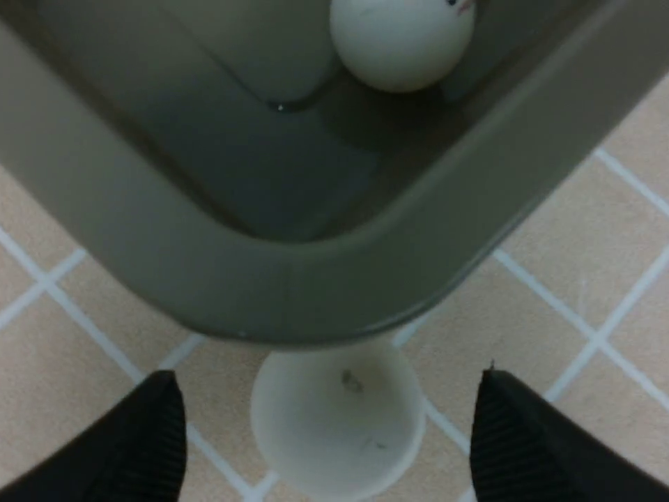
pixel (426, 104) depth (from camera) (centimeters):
20.2
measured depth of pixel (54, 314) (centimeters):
17.0
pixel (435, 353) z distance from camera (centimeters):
17.6
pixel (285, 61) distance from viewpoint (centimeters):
20.3
